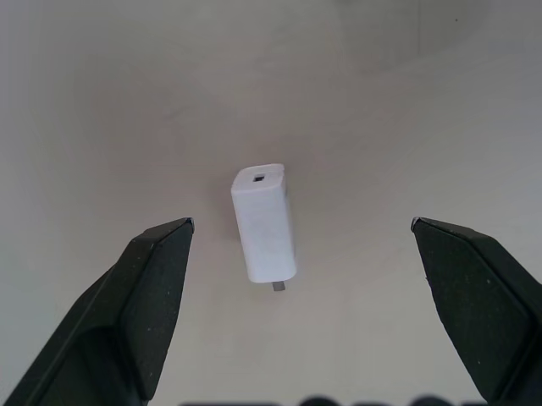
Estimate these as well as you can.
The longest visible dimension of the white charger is 5.8 cm.
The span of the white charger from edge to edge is 2.4 cm.
